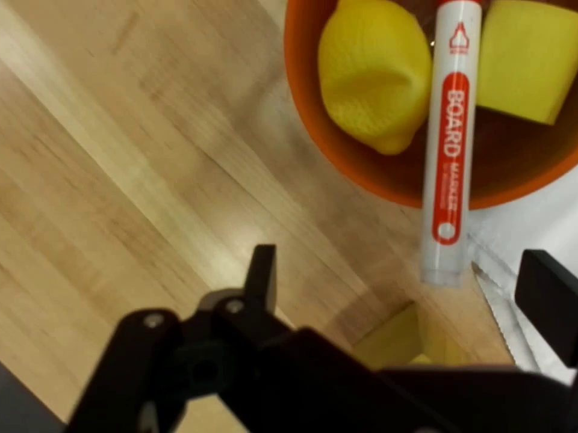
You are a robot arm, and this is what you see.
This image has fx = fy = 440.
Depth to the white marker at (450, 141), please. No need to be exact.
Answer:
15 centimeters
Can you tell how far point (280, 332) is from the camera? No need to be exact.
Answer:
10 centimeters
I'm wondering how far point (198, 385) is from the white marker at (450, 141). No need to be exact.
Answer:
11 centimeters
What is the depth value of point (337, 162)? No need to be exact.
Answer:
17 centimeters
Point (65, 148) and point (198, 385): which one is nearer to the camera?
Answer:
Point (198, 385)
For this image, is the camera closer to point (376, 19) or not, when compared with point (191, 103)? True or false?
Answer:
True
